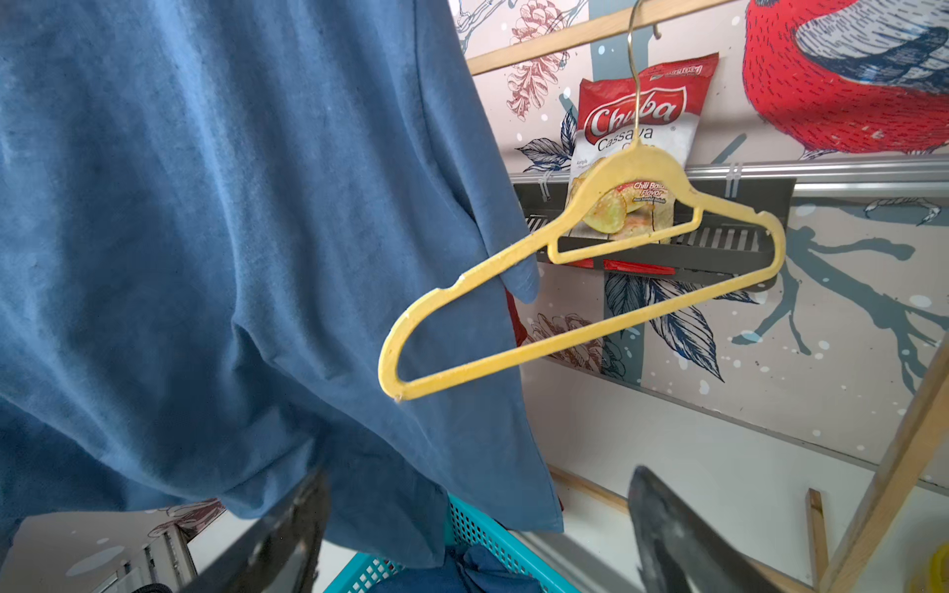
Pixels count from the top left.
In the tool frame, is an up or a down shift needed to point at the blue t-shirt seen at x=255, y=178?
up
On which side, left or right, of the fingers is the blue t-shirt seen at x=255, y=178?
left
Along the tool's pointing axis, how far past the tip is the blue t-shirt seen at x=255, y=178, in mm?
around 106mm
